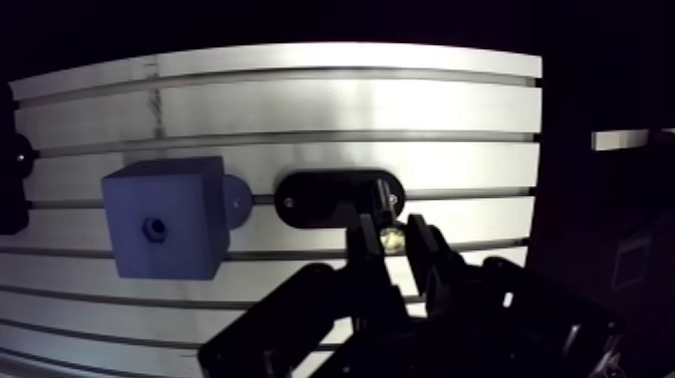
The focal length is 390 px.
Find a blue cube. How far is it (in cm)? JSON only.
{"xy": [161, 225], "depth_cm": 25.0}
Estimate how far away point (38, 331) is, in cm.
34.1
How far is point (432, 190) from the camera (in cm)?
32.0
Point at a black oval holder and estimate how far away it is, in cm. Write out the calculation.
Pixel: (321, 197)
Edges: (273, 197), (406, 199)
Size in pixels = √((406 - 273)² + (199 - 197)²) = 133 px
Real size ≈ 10.4 cm
Depth = focal length · real size / size in pixels = 390 · 10.4 / 133 = 30.5 cm
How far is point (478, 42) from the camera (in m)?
0.28
